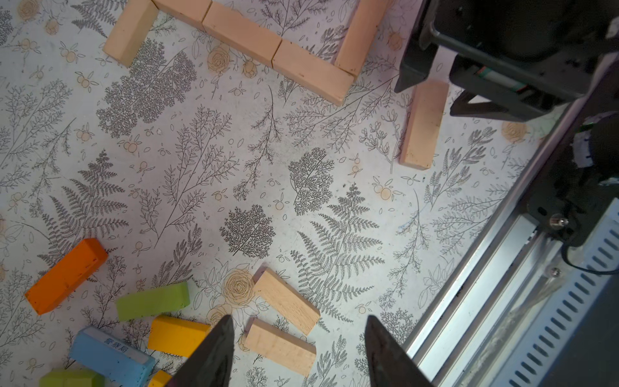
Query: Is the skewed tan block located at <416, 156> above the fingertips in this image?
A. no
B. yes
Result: B. yes
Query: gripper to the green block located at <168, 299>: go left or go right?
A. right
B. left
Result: B. left
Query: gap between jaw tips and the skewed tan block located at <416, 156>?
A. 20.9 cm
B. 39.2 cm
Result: A. 20.9 cm
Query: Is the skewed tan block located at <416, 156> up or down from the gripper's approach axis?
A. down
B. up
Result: B. up
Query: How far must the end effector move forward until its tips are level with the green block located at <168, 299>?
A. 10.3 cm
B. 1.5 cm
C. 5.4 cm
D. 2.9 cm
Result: A. 10.3 cm
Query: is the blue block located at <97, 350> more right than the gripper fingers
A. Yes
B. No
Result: B. No
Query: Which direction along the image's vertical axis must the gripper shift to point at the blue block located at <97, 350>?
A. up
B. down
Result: B. down
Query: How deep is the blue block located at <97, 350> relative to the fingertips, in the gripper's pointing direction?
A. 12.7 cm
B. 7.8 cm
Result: B. 7.8 cm
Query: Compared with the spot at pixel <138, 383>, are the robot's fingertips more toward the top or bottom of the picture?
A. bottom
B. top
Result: B. top
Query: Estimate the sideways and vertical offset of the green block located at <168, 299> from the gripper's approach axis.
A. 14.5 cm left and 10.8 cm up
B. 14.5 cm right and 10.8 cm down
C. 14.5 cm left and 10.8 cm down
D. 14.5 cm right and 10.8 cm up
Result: C. 14.5 cm left and 10.8 cm down
